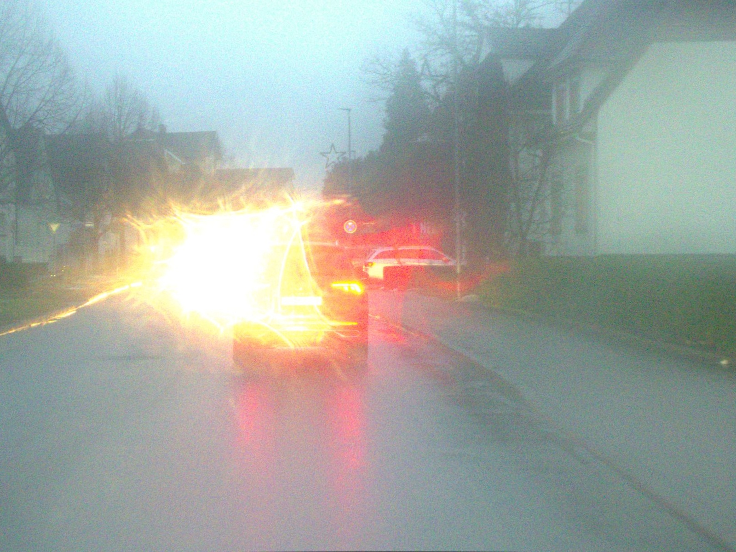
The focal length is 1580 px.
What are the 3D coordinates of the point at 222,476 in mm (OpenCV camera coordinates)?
(-989, 1354, 10709)

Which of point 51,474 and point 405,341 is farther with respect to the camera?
point 405,341

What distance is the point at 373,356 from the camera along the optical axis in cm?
1997

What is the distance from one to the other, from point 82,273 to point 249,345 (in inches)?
1811

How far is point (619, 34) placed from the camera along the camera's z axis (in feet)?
147

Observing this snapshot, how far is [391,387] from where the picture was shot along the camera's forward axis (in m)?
18.2

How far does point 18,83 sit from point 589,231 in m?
19.2

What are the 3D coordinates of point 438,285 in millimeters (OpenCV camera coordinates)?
(2150, 295, 47987)

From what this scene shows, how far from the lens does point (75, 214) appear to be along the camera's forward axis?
244 ft

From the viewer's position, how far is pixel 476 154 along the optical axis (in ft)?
139

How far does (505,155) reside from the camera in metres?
42.2

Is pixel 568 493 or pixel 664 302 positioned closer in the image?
pixel 568 493

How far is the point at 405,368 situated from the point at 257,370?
1867mm

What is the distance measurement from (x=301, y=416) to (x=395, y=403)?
13.0 ft

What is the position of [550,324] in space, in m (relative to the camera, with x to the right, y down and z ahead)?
(3.37, 0.89, 29.05)

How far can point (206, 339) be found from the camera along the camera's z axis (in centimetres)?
1981

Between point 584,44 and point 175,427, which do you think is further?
point 584,44

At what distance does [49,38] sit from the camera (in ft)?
168

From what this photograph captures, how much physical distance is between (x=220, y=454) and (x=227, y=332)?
7902 millimetres

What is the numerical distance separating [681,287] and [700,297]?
3.50 ft

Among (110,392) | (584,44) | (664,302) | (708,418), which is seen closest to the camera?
(708,418)

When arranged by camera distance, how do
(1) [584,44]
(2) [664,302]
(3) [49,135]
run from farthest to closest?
(3) [49,135]
(1) [584,44]
(2) [664,302]

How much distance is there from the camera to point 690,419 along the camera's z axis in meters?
13.3
